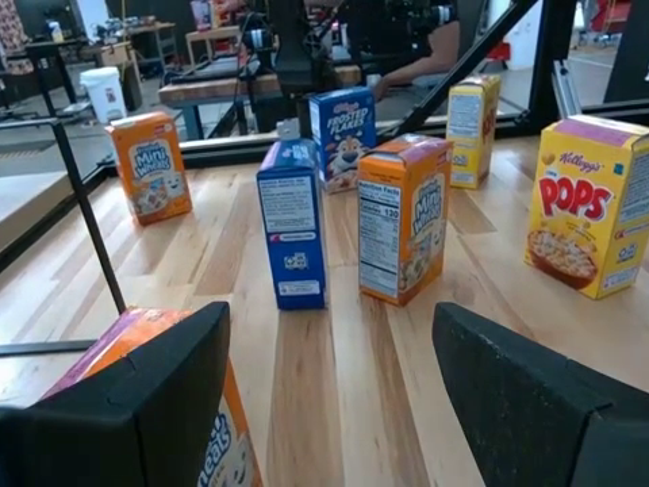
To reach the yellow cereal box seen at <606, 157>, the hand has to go right.
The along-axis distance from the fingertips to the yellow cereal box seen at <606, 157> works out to 21 cm.
